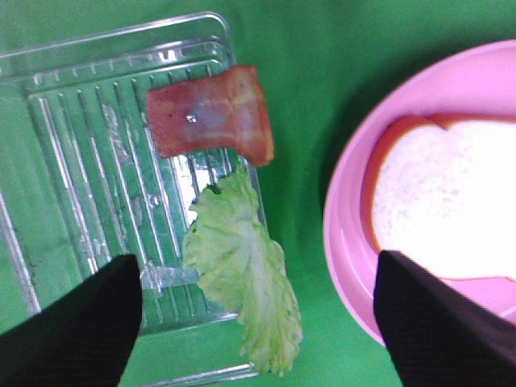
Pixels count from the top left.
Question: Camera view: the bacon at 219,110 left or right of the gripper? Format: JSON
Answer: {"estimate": "left"}

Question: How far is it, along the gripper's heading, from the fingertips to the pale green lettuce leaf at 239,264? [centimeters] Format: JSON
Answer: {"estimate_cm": 11.4}

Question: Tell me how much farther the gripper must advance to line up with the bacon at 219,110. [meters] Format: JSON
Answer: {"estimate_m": 0.132}

